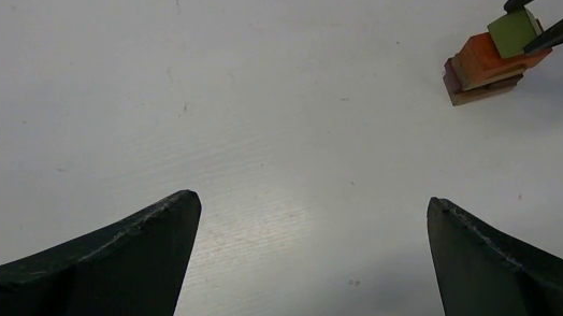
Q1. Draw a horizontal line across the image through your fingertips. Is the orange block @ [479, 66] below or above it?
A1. above

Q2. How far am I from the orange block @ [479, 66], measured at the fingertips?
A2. 23 cm

